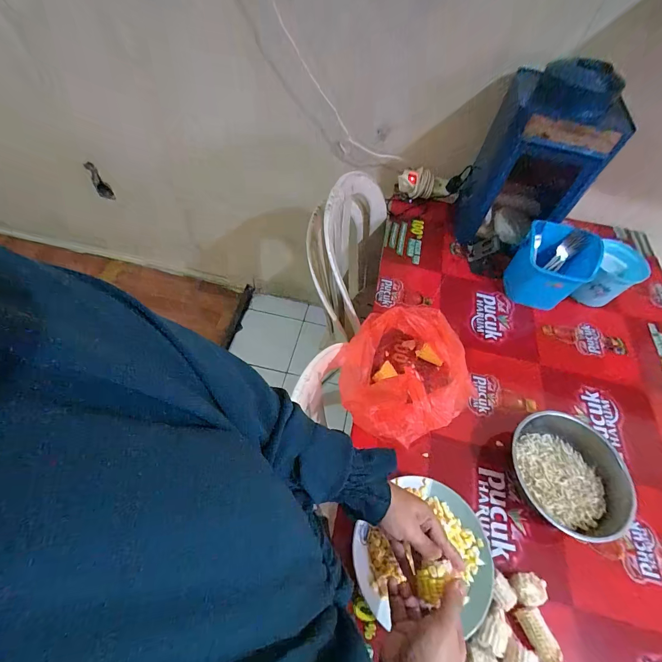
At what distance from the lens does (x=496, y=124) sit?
0.842m

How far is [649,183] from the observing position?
1.121 meters

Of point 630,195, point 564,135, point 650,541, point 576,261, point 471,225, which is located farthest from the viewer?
point 630,195

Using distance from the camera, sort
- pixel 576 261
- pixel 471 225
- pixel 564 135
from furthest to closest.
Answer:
pixel 471 225 > pixel 576 261 > pixel 564 135

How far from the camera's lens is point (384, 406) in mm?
512

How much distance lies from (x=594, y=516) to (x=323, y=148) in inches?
44.72

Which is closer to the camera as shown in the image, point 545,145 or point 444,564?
point 444,564

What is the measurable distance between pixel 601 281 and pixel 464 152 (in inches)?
22.86

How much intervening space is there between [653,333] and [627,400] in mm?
226

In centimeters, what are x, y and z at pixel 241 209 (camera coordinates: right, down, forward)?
(-40.7, -55.3, 151.6)

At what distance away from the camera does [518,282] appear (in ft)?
2.617

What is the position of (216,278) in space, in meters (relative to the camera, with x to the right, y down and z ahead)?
(-0.575, -0.262, 1.664)

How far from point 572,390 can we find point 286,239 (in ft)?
3.643

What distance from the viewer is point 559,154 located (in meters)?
0.742

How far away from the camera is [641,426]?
2.255 ft

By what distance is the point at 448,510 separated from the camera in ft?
1.755

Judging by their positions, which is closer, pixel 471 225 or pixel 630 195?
pixel 471 225

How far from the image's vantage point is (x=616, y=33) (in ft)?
2.426

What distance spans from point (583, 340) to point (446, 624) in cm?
72.0

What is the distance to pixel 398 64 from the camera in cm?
75.9

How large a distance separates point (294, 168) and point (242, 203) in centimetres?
39.2

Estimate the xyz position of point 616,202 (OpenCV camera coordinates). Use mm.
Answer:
(1022, -461, 1188)

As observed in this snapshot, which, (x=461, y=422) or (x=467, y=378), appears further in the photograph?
(x=461, y=422)
